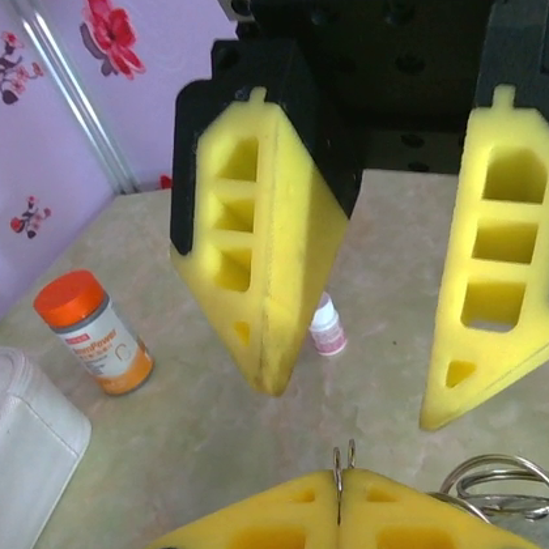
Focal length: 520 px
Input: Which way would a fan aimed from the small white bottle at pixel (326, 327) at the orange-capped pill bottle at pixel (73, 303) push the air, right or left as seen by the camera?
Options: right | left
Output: left
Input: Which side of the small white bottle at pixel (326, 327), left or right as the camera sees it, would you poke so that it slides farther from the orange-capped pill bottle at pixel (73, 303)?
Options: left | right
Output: left
